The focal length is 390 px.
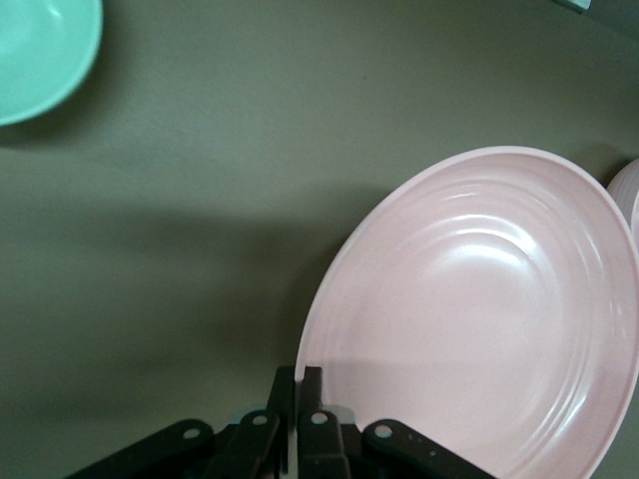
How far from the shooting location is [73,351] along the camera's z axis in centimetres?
27.9

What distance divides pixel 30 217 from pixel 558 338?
1.084 feet

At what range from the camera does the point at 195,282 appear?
29.7 cm

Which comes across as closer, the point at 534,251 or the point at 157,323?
the point at 534,251

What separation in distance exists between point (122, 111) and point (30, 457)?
0.259 metres

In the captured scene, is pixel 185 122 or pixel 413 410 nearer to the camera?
pixel 413 410

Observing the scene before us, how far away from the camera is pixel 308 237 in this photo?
1.049ft

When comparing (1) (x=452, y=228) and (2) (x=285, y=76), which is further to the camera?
(2) (x=285, y=76)

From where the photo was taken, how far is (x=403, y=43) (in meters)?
0.316

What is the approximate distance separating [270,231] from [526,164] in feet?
0.647

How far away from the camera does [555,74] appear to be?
1.205 feet

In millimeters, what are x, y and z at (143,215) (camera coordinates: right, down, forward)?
(-129, -21, 278)

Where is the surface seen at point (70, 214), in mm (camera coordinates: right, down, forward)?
(-173, -20, 263)

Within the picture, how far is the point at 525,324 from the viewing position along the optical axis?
195 mm

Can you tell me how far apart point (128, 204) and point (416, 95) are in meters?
0.245

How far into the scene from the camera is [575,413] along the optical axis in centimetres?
20.4

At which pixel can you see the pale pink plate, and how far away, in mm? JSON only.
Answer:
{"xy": [478, 308], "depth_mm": 185}

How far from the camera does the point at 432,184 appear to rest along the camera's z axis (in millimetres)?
156
